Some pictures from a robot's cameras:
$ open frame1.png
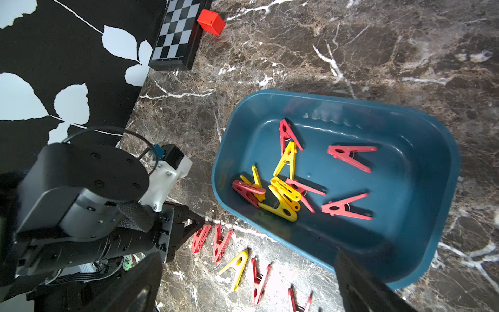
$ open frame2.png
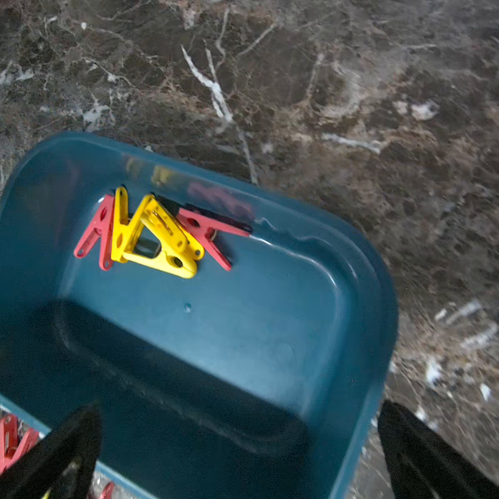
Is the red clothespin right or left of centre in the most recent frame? left
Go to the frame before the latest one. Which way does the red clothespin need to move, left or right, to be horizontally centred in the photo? left
